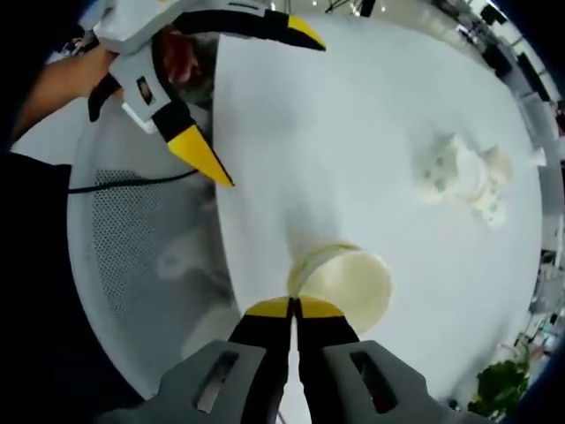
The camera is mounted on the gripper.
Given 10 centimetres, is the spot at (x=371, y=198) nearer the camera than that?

no

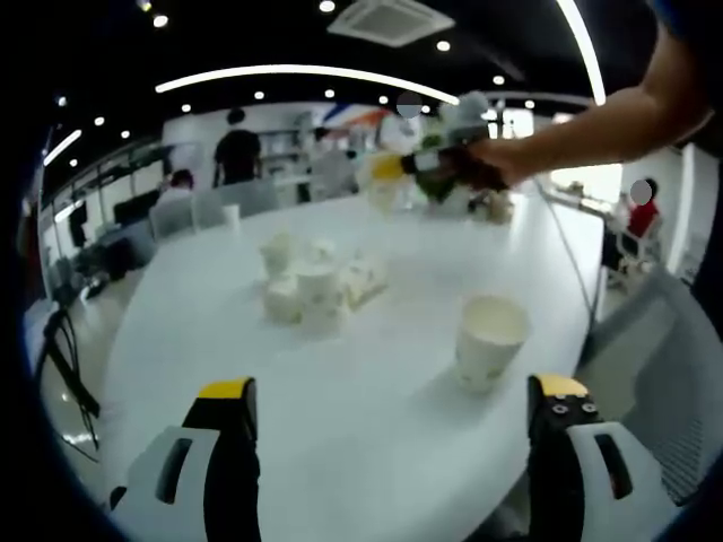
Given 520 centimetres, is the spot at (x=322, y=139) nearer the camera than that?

yes

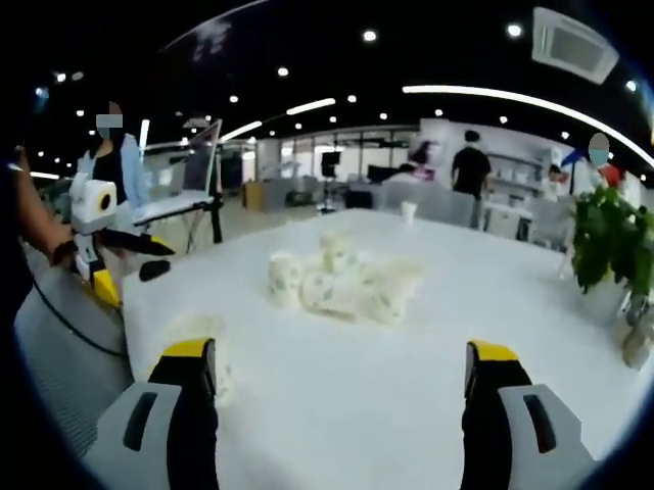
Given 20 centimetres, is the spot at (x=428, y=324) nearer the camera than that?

no

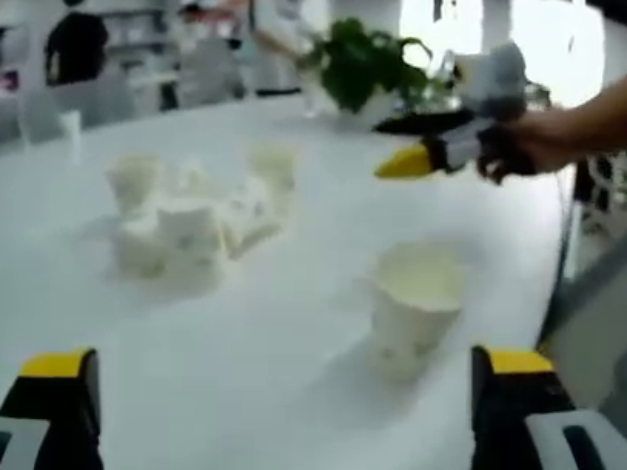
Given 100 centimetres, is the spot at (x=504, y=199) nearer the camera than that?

yes

